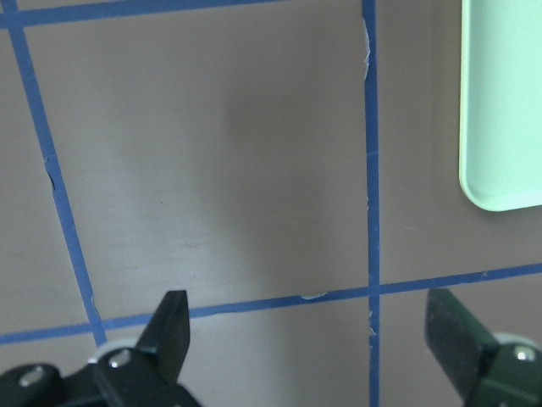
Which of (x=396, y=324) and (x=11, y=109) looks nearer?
(x=11, y=109)

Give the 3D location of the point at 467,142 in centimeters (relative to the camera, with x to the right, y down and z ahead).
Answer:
(14.8, -4.6, 31.1)

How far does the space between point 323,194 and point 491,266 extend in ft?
0.553

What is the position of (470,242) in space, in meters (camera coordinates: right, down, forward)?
(0.166, 0.034, 0.341)

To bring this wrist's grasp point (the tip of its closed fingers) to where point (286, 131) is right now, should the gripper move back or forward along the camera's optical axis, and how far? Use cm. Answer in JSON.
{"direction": "forward", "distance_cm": 14.1}

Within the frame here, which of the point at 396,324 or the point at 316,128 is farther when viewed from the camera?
the point at 396,324

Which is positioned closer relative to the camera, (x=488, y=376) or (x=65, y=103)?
(x=488, y=376)

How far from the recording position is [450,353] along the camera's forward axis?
122mm

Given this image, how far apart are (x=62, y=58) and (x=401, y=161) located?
10.23 inches

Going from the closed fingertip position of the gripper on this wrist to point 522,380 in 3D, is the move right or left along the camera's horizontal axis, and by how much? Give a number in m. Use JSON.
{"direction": "right", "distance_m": 0.044}

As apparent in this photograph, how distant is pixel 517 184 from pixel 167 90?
0.288m

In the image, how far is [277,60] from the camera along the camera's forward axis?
0.285 meters

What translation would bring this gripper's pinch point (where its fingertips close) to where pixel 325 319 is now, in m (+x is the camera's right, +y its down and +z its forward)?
(0.031, 0.065, 0.191)

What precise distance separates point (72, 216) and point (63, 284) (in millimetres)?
60

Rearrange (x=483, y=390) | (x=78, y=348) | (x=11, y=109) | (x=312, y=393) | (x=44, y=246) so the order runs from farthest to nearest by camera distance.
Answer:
(x=312, y=393) → (x=78, y=348) → (x=44, y=246) → (x=11, y=109) → (x=483, y=390)

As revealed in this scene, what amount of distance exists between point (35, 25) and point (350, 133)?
232mm

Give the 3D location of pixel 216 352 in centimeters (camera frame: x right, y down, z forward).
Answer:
(-5.4, 13.2, 34.9)

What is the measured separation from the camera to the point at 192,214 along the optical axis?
0.313m

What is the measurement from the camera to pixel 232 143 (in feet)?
0.984

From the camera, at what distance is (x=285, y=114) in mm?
297

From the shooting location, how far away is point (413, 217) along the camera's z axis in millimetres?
330

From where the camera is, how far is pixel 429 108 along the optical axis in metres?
0.305

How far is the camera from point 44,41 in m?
0.269

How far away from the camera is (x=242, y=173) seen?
307 mm

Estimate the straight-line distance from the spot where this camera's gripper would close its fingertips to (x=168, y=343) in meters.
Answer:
0.061

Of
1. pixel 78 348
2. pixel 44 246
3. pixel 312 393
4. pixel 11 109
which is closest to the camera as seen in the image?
pixel 11 109

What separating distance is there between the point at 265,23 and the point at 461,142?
0.173 metres
